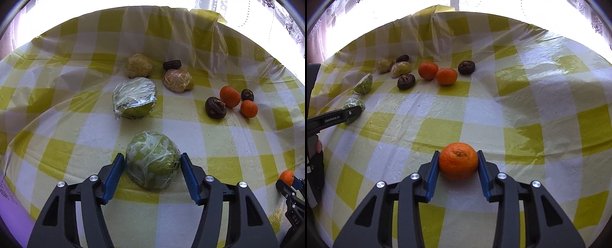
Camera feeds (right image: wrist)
[request] how far between the tangerine at (x=458, y=161) and pixel (x=417, y=189)
Answer in cm.
[reply] That's roughly 4.2 cm.
[request] Estimate the distance from the camera to the tangerine at (x=458, y=161). Answer in cm.
[reply] Depth: 9.6 cm.
[request] depth of pixel (x=517, y=54)
Answer in cm.
[reply] About 19.5 cm.
